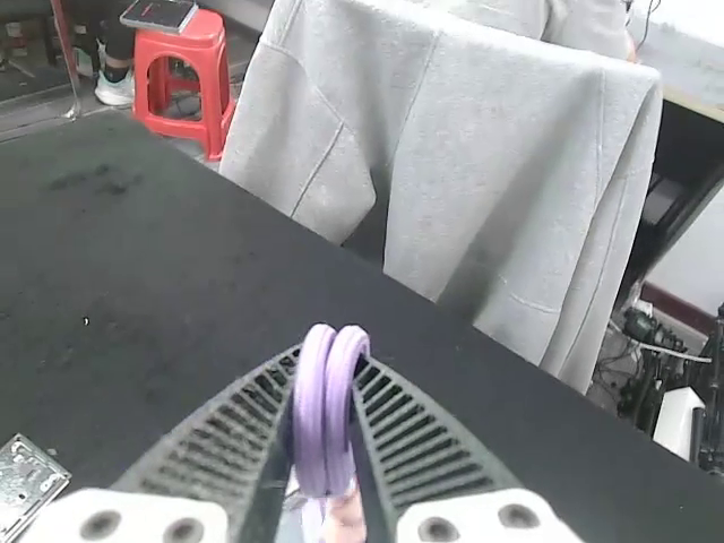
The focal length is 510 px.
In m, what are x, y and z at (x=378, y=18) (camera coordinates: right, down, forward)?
(0.029, -0.296, 0.613)

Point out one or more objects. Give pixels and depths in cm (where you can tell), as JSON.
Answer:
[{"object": "grey jacket", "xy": [453, 170], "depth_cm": 66.2}, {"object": "red stool", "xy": [182, 62]}]

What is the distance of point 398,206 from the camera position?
2.396ft

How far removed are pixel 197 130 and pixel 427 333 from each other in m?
1.619

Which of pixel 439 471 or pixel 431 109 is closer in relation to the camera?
pixel 439 471

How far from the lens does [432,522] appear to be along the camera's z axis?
7.7cm

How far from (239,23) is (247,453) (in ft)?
8.513

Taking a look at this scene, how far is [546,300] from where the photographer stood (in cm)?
71.8

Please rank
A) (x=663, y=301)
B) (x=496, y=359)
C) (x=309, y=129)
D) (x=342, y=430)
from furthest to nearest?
(x=663, y=301) > (x=309, y=129) > (x=496, y=359) > (x=342, y=430)

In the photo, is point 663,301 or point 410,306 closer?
point 410,306

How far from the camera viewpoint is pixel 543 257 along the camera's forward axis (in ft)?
2.310

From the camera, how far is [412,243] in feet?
2.410

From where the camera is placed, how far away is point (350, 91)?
0.679 meters

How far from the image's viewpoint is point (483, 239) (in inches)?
30.12

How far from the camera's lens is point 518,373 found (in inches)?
20.60

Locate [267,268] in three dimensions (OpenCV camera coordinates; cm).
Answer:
(-9.7, 0.2, 57.0)

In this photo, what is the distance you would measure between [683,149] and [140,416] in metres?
1.681

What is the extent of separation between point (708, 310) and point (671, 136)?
21.50 inches
